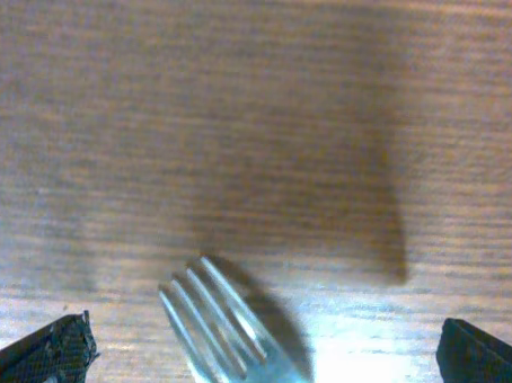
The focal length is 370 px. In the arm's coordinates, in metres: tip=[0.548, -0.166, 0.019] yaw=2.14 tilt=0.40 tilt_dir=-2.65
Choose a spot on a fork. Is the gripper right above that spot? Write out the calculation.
Fork: pixel (250, 375)
Where the gripper would land: (259, 312)
Offset right in the image: about -0.002 m
Offset up in the image: about -0.019 m
Image right, in the arm's axes = (cos(yaw), sin(yaw)) = (cos(2.14), sin(2.14)) = (-0.539, 0.842)
Image up, in the arm's axes = (-sin(yaw), cos(yaw)) = (-0.842, -0.539)
Move = offset right * image right + offset up * image up = -0.002 * (-0.539, 0.842) + (-0.019) * (-0.842, -0.539) = (0.017, 0.009) m
Target = tip + move = (0.548, -0.166) + (0.017, 0.009) = (0.565, -0.157) m
Distance to move = sqrt(0.017^2 + 0.009^2) = 0.019 m
Lined up (within 0.02 m)? 0.019 < 0.02, so yes
